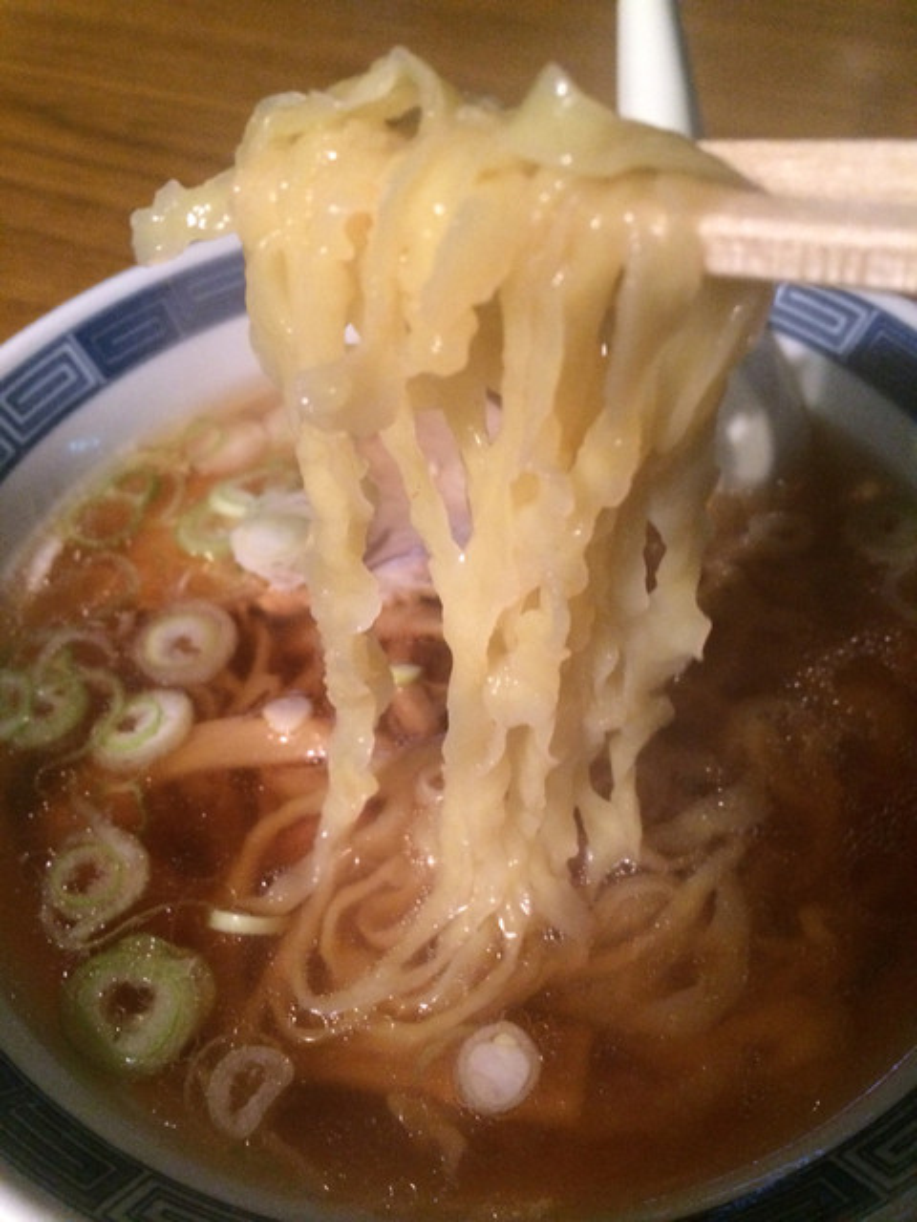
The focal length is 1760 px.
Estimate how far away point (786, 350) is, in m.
0.30
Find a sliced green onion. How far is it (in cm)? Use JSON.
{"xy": [138, 1003], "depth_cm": 23.9}
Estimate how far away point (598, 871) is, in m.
0.25
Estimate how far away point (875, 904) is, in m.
0.25
